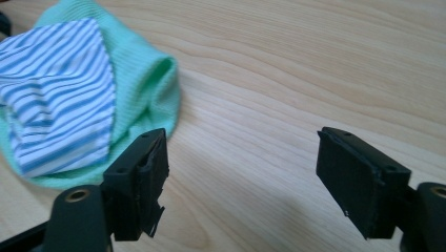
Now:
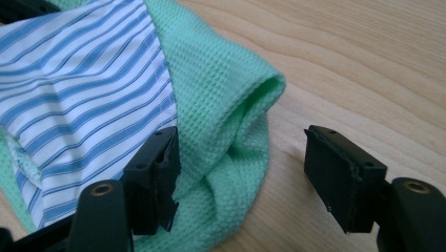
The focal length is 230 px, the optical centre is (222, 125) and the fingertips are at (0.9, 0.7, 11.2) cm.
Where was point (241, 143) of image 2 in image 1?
[153, 106]
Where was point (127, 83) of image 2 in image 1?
[87, 78]
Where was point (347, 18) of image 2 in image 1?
[249, 31]
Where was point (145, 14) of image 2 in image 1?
[97, 30]
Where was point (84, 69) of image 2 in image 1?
[61, 72]
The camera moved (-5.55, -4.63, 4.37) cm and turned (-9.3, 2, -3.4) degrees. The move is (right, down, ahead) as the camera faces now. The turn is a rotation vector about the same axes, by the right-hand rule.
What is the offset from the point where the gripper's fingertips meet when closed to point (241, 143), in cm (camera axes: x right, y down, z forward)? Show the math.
In image 1: (153, 106)
Lens distortion: small
Without the rotation = (153, 106) rotated by (9.3, -2, 3.4) degrees = (144, 63)
Shift in x = 144 − 241 = -97 px
Pixels from centre = 144 − 222 = -78 px
Depth = (focal length × move right − pixels from centre × move ahead) / shift = (230 × (-5.55) − (-78) × 4.37) / (-97) = (-1276.5 − (-340.86)) / (-97) = -935.64 / (-97) = 9.6 cm
Right of the camera = (x − centre x) × depth / focal length = (241 − 222) × 9.6 / 230 = 0.8 cm
Down from the camera = (y − centre y) × depth / focal length = (143 − 125) × 9.6 / 230 = 0.8 cm
From the fingertips = (right, down, depth) − fingertips = (0.8, 0.8, 9.6) − (0.9, 0.7, 11.2) = (-0.1, 0.1, -1.6) cm
Between the fingers? yes
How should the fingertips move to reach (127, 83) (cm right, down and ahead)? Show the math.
In image 1: (87, 78)
Lens distortion: small
Without the rotation = (87, 78) rotated by (9.3, -2, 3.4) degrees = (73, 27)
Shift in y = 27 − 83 = -56 px
Pixels from centre = 27 − 125 = -98 px
Depth = (focal length × move down − pixels from centre × move ahead) / shift = (230 × (-4.63) − (-98) × 4.37) / (-56) = (-1064.9 − (-428.26)) / (-56) = -636.64 / (-56) = 11.4 cm
Right of the camera = (x − centre x) × depth / focal length = (127 − 222) × 11.4 / 230 = -4.7 cm
Down from the camera = (y − centre y) × depth / focal length = (83 − 125) × 11.4 / 230 = -2.1 cm
From the fingertips = (right, down, depth) − fingertips = (-4.7, -2.1, 11.4) − (0.9, 0.7, 11.2) = (-5.6, -2.8, 0.2) cm
Between the fingers? no
